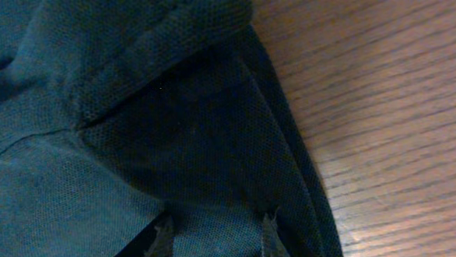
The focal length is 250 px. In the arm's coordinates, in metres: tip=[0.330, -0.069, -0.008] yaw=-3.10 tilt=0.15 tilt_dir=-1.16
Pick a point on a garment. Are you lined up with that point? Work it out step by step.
Garment: pixel (133, 125)
Where the gripper would land: (218, 228)
Offset right in the picture ≈ -0.029 m
Offset up in the picture ≈ 0.039 m
Picture right, in the arm's axes = (cos(yaw), sin(yaw)) = (cos(-3.10), sin(-3.10)) = (-0.999, -0.042)
Picture up, in the arm's axes = (-sin(yaw), cos(yaw)) = (0.042, -0.999)
Move = offset right × picture right + offset up × picture up = -0.029 × (-0.999, -0.042) + 0.039 × (0.042, -0.999) = (0.031, -0.038) m
Goal = tip + move = (0.330, -0.069) + (0.031, -0.038) = (0.361, -0.107) m
Length of the move = √(0.031² + (-0.038)²) = 0.049 m
Lined up (within 0.02 m)? 0.049 ≥ 0.02, so no
